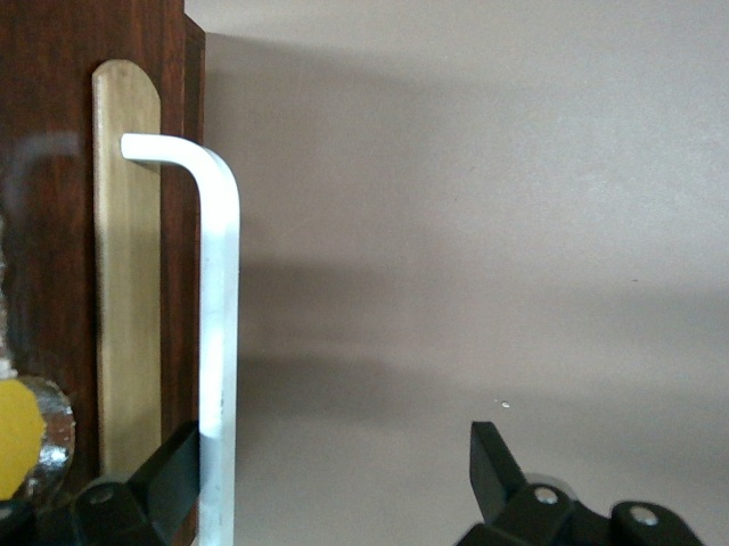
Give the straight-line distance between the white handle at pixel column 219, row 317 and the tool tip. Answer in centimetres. 6.9 centimeters
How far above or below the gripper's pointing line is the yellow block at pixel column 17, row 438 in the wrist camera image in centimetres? 2.4 centimeters up
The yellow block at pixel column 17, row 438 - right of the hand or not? No
